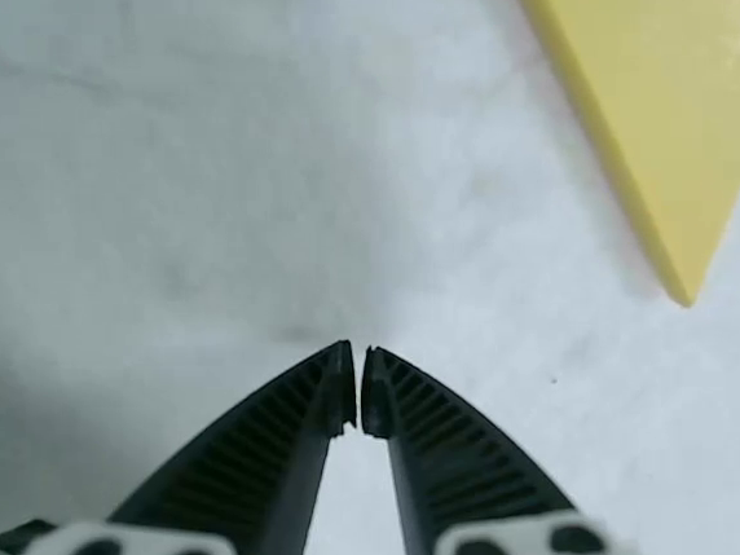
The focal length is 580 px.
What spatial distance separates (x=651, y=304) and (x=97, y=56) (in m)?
0.13

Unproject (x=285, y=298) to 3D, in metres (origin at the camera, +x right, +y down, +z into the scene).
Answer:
(-0.019, 0.005, 0.131)

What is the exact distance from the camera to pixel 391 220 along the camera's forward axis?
0.13 m

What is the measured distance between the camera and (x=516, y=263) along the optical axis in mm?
130

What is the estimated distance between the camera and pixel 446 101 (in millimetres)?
118

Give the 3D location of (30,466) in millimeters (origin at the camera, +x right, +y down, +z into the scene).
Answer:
(-82, 46, 143)

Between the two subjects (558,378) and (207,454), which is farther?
(558,378)

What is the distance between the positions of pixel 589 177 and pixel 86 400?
0.408 ft

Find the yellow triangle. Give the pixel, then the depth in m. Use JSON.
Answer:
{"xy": [656, 104], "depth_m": 0.113}

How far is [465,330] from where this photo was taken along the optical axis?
0.13m

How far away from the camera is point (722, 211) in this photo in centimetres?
12.0

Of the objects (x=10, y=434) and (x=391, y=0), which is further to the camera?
(x=10, y=434)

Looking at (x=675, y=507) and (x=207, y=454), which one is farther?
(x=675, y=507)

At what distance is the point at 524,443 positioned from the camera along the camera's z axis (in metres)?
0.14

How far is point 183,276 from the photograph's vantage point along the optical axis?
0.13 metres

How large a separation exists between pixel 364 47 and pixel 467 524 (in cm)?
8.8

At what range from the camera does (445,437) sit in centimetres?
9.9

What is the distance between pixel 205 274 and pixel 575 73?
3.41 inches
